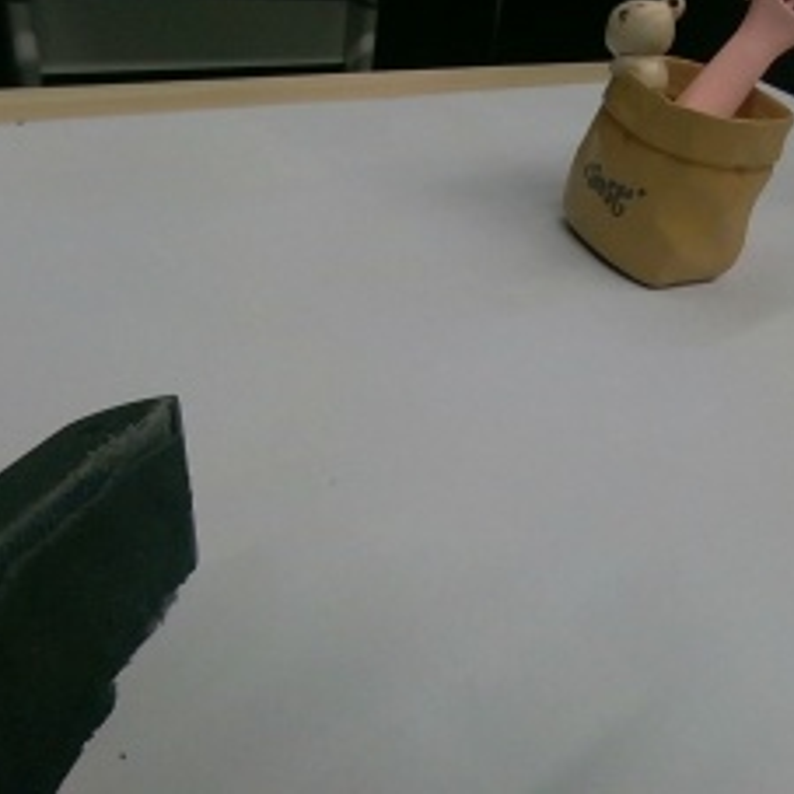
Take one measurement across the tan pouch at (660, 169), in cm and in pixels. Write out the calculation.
Real size ~ 7.5 cm
Edge pixels: (586, 138), (751, 208)
Size in the image = sqrt((751 - 586)**2 + (208 - 138)**2) = 179 px
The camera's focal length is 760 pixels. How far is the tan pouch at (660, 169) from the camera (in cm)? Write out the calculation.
Depth = focal length * real size / size in the image = 760 * 7.5 / 179 = 31.8 cm
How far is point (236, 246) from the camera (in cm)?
29.0
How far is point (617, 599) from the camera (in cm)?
19.6
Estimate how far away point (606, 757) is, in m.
0.162
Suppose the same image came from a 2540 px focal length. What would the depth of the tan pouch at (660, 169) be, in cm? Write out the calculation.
Depth = focal length * real size / size in the image = 2540 * 7.5 / 179 = 106.4 cm
